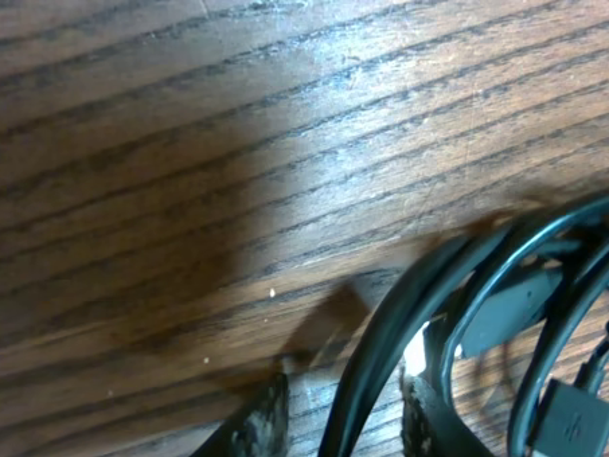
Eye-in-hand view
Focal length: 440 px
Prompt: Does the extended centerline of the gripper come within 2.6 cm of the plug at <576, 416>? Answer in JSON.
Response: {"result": false}

